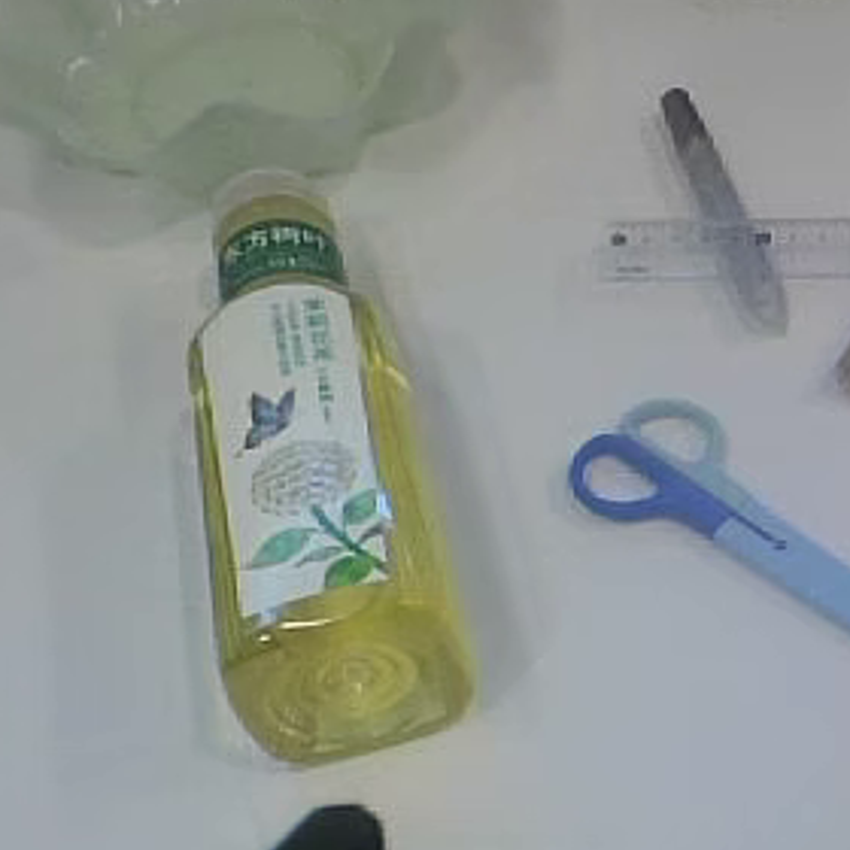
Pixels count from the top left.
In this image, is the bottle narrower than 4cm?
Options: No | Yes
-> No
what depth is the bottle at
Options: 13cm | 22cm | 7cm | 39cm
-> 39cm
